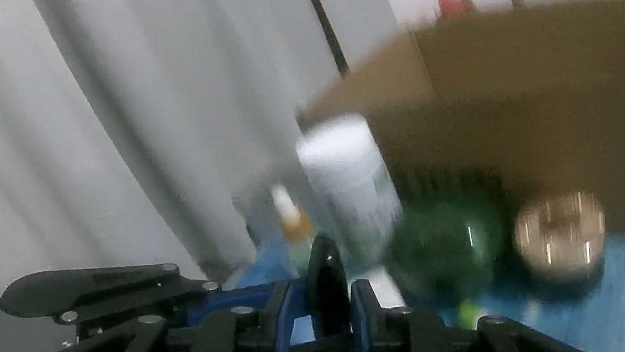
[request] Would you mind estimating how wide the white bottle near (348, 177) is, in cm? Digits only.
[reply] 5.2
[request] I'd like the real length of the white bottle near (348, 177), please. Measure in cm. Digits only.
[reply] 11.0
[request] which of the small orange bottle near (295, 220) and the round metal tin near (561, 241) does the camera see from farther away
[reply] small orange bottle
